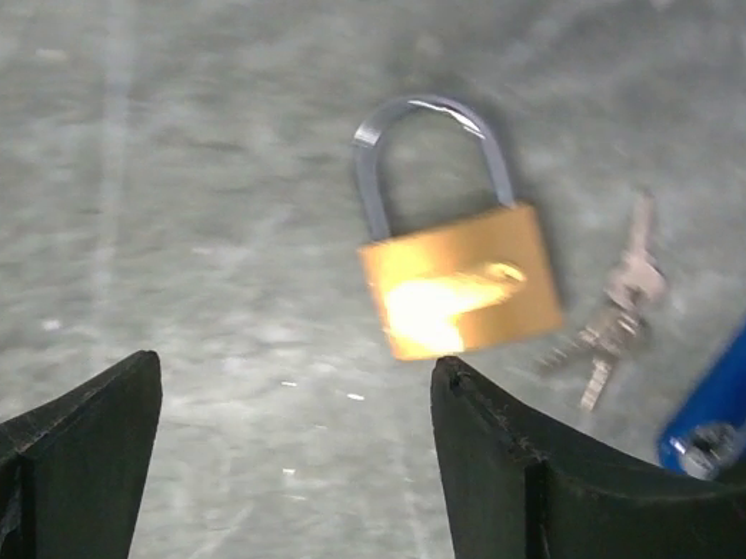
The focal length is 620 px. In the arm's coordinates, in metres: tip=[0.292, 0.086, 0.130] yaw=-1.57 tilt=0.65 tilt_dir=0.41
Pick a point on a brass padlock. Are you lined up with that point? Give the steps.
Brass padlock: at (459, 276)
Spot straight below the gripper: (385, 265)
Gap right in the image: about 0.029 m
Gap up in the image: about -0.002 m
Image right, in the arm's axes = (cos(yaw), sin(yaw)) = (cos(-1.57), sin(-1.57)) = (0.001, -1.000)
Image up, in the arm's axes = (-sin(yaw), cos(yaw)) = (1.000, 0.001)
Move = gap right * image right + gap up * image up = 0.029 * (0.001, -1.000) + (-0.002) * (1.000, 0.001) = (-0.002, -0.029) m
Target = tip + move = (0.292, 0.086) + (-0.002, -0.029) = (0.290, 0.057) m
Distance to move = sqrt((-0.002)^2 + (-0.029)^2) = 0.029 m
Lined up (within 0.02 m)? 0.029 >= 0.02, so no
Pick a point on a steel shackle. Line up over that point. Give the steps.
Steel shackle: at (425, 102)
Spot straight below the gripper: (385, 265)
Gap right in the image: about 0.011 m
Gap up in the image: about 0.062 m
Image right, in the arm's axes = (cos(yaw), sin(yaw)) = (cos(-1.57), sin(-1.57)) = (0.001, -1.000)
Image up, in the arm's axes = (-sin(yaw), cos(yaw)) = (1.000, 0.001)
Move = gap right * image right + gap up * image up = 0.011 * (0.001, -1.000) + 0.062 * (1.000, 0.001) = (0.062, -0.011) m
Target = tip + move = (0.292, 0.086) + (0.062, -0.011) = (0.354, 0.075) m
Distance to move = sqrt(0.062^2 + (-0.011)^2) = 0.063 m
Lined up before the move (within 0.02 m)? 0.063 >= 0.02, so no
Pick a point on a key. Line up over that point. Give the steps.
Key: at (636, 285)
Spot straight below the gripper: (385, 265)
Gap right in the image: about 0.094 m
Gap up in the image: about -0.005 m
Image right, in the arm's axes = (cos(yaw), sin(yaw)) = (cos(-1.57), sin(-1.57)) = (0.001, -1.000)
Image up, in the arm's axes = (-sin(yaw), cos(yaw)) = (1.000, 0.001)
Move = gap right * image right + gap up * image up = 0.094 * (0.001, -1.000) + (-0.005) * (1.000, 0.001) = (-0.005, -0.094) m
Target = tip + move = (0.292, 0.086) + (-0.005, -0.094) = (0.287, -0.008) m
Distance to move = sqrt((-0.005)^2 + (-0.094)^2) = 0.094 m
Lined up before the move (within 0.02 m)? 0.094 >= 0.02, so no
